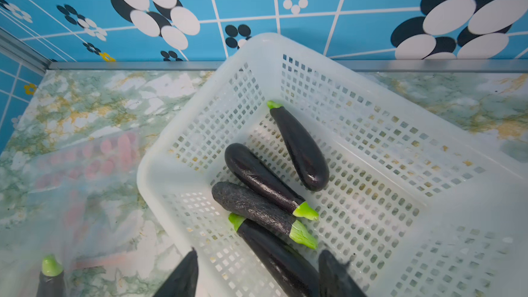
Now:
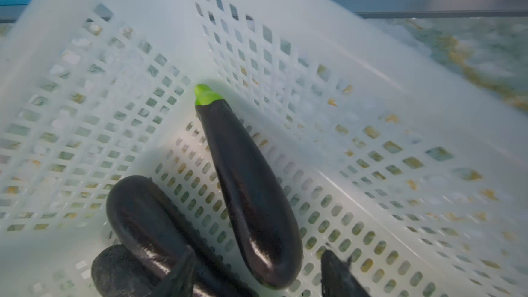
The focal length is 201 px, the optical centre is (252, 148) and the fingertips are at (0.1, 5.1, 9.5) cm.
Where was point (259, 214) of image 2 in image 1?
[307, 156]
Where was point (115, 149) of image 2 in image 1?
[228, 129]
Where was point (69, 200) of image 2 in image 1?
[204, 153]
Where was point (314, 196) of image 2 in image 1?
[332, 154]
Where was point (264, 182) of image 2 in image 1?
[308, 143]
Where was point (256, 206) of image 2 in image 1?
[305, 153]
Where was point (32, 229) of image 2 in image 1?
[188, 163]
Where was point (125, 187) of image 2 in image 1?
[233, 146]
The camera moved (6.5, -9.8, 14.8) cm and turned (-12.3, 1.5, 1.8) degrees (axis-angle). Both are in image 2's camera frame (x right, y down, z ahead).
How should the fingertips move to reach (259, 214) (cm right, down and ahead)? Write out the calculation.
Match in image 1: (307, 156)
Lens distortion: small
With the camera's turn undone = (307, 156) rotated by (12.3, -1.5, -1.8) degrees = (302, 111)
Disparity in y = 111 − 214 = -103 px
Pixels from centre = 111 − 148 = -37 px
Depth = (focal length × move down − pixels from centre × move ahead) / disparity = (201 × (-9.8) − (-37) × 14.8) / (-103) = (-1969.8 − (-547.6)) / (-103) = -1422.2 / (-103) = 13.8 cm
Right of the camera ≈ 0.5 cm
Down from the camera ≈ 4.3 cm
Offset = (right, down, depth) − fingertips = (0.5, 4.3, 13.8) − (0.1, 5.1, 9.5) = (0.4, -0.8, 4.3) cm
Between the fingers? no
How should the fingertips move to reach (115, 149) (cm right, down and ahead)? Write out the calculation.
Match in image 1: (228, 129)
Lens distortion: small
With the camera's turn undone = (228, 129) rotated by (12.3, -1.5, -1.8) degrees = (220, 85)
Disparity in x = 220 − 115 = 105 px
Pixels from centre = 220 − 252 = -32 px
Depth = (focal length × move right − pixels from centre × move ahead) / disparity = (201 × 6.5 − (-32) × 14.8) / 105 = (1306.5 − (-473.6)) / 105 = 1780.1 / 105 = 17.0 cm
Right of the camera = (x − centre x) × depth / focal length = (115 − 252) × 17.0 / 201 = -11.6 cm
Down from the camera = (y − centre y) × depth / focal length = (149 − 148) × 17.0 / 201 = 0.1 cm
Offset = (right, down, depth) − fingertips = (-11.6, 0.1, 17.0) − (0.1, 5.1, 9.5) = (-11.7, -5.0, 7.5) cm
Between the fingers? no
